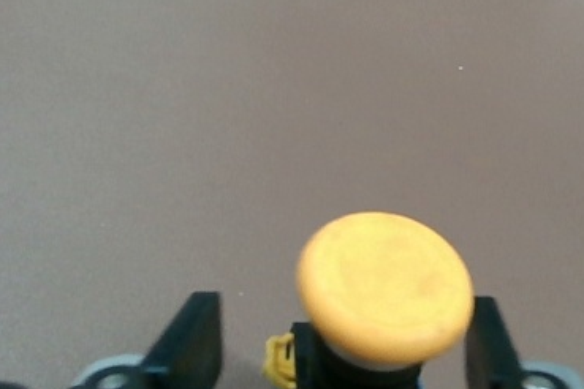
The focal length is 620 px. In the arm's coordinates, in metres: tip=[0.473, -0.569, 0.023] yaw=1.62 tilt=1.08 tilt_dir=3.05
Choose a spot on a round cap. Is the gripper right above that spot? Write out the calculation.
Round cap: pixel (386, 287)
Going straight down, the gripper lands at: (343, 346)
Error right in the picture ≈ 0.001 m
Error up in the picture ≈ -0.015 m (as if seen from straight overhead; perspective puts the point's pixel above the landing spot)
Picture right, in the arm's axes = (cos(yaw), sin(yaw)) = (cos(1.62), sin(1.62)) = (-0.049, 0.999)
Picture up, in the arm's axes = (-sin(yaw), cos(yaw)) = (-0.999, -0.049)
Move = error right × picture right + error up × picture up = 0.001 × (-0.049, 0.999) + (-0.015) × (-0.999, -0.049) = (0.015, 0.002) m
Goal = tip + move = (0.473, -0.569) + (0.015, 0.002) = (0.488, -0.567) m
Length of the move = √(0.015² + 0.002²) = 0.015 m
Lined up (within 0.02 m)? 0.015 < 0.02, so yes
